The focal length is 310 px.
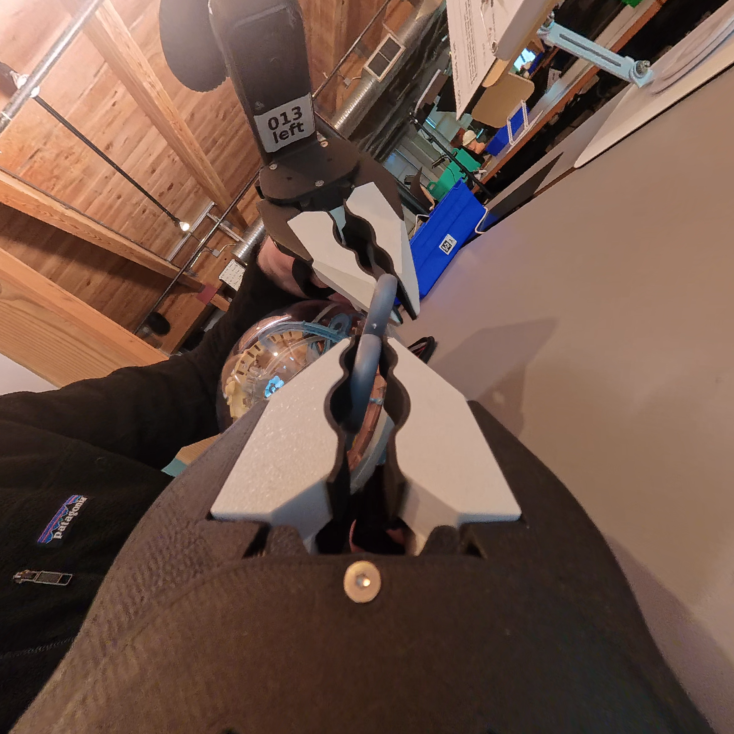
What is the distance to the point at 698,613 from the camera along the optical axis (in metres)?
0.09

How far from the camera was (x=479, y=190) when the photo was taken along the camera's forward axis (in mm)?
2410

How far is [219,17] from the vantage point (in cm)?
14.5

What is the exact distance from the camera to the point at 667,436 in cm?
12.6

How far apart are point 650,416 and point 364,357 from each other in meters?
0.13

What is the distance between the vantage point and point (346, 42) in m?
4.70

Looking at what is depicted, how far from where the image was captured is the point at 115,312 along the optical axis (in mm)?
4311

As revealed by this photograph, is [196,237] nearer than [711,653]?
No

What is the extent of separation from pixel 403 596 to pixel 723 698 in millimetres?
103

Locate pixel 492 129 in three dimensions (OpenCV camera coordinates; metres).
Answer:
(1.897, -3.608, 4.731)

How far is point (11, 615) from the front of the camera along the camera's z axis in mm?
192

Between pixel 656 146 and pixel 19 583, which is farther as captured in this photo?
pixel 656 146

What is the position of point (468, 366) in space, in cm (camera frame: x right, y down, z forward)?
(10.5, 0.0, 32.1)

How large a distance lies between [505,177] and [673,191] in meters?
2.62

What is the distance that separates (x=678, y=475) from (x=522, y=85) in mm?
2363

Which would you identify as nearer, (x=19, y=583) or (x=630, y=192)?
(x=19, y=583)

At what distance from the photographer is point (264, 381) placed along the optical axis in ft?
0.59
